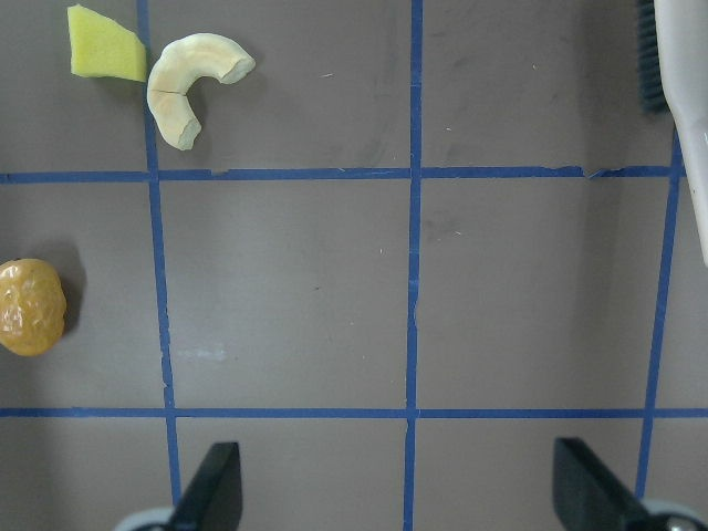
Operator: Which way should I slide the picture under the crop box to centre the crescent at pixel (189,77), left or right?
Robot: right
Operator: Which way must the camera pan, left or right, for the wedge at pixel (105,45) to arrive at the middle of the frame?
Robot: left
